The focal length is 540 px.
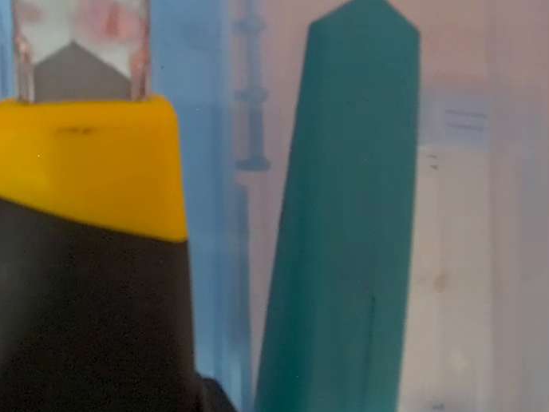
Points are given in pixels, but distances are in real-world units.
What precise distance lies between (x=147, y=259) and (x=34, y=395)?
2.4 cm

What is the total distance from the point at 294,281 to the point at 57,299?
61 millimetres

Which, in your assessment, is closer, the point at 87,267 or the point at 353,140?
the point at 87,267

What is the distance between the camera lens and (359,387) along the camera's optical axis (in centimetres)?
13.1

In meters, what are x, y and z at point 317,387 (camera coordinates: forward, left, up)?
(0.127, -0.006, -0.034)

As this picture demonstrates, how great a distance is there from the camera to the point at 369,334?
13.1 cm

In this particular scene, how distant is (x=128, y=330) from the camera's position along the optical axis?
3.09 inches

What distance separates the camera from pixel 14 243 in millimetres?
72

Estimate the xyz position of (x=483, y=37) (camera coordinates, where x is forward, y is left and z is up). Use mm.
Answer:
(227, -72, 59)

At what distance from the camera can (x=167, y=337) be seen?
0.081 m

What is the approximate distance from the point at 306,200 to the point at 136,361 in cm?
5.6

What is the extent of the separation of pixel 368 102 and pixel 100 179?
6.9 cm

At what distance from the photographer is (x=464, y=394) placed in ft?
0.808

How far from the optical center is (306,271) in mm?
125

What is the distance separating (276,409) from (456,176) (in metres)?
0.132

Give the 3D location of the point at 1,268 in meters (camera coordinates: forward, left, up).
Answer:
(0.072, 0.038, -0.009)

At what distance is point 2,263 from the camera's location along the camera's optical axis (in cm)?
7.2

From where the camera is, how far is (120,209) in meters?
0.076

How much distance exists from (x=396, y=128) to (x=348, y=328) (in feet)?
0.133
